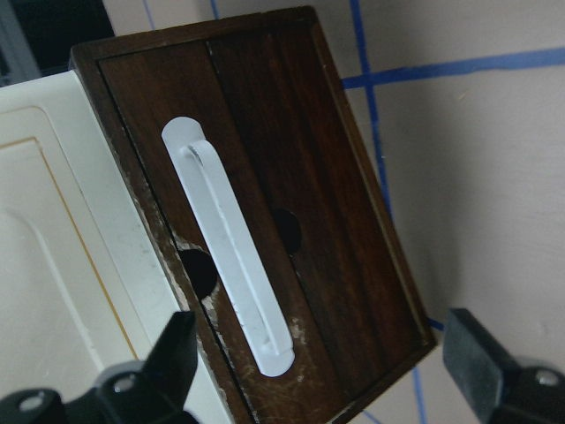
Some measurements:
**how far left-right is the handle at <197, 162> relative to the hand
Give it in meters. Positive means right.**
-0.079

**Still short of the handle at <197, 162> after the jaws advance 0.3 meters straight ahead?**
no

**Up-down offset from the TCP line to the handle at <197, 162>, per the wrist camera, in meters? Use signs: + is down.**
-0.044

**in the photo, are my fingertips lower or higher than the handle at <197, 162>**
lower

